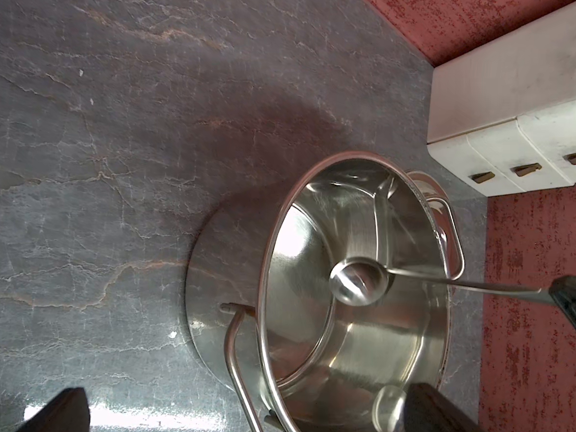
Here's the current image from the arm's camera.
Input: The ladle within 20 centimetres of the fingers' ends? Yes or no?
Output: No.
